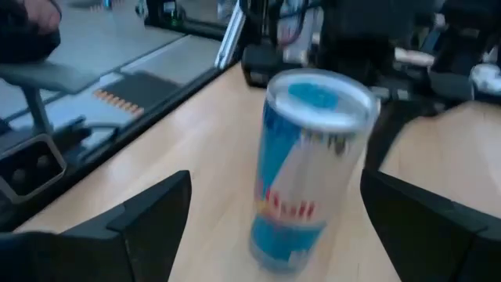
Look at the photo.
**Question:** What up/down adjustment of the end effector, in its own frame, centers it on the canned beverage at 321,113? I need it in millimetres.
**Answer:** Up 28 mm.

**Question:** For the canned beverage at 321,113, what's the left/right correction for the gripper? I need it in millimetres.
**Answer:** Right 20 mm.

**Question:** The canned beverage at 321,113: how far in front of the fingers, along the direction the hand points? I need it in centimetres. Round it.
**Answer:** Around 1 cm.

